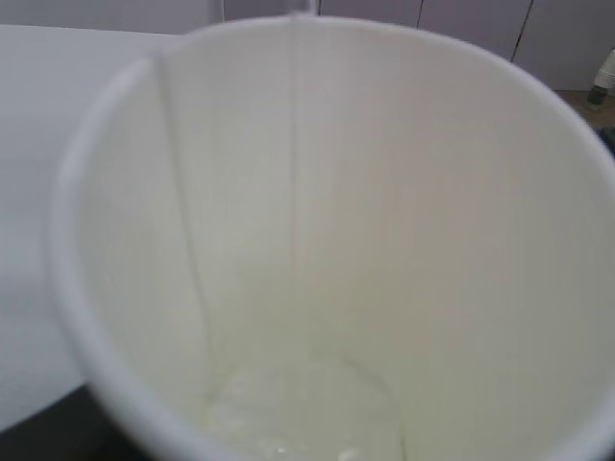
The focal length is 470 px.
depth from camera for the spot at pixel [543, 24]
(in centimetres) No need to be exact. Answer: 161 cm
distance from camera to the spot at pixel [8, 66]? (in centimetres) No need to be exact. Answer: 42 cm
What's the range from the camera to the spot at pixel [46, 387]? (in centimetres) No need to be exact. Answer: 20 cm
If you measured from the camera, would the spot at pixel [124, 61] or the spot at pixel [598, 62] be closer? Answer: the spot at pixel [124, 61]
